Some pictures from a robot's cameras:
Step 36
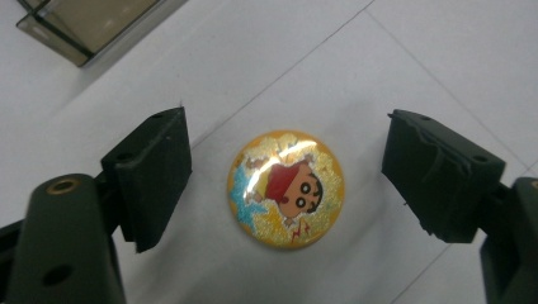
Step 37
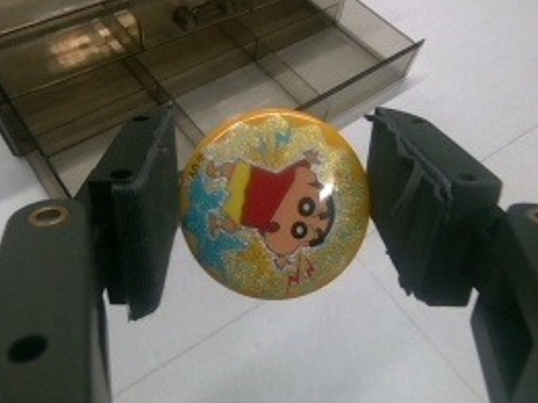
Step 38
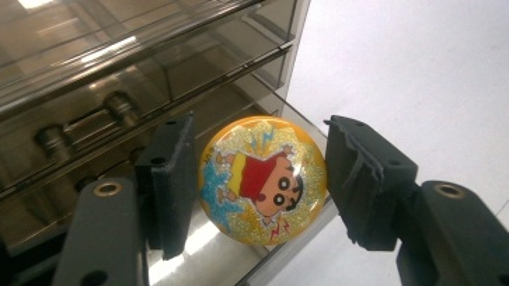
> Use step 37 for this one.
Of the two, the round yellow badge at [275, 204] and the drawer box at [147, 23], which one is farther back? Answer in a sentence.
The drawer box is the farther one.
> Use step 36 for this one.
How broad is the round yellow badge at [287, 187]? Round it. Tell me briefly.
Close to 0.04m.
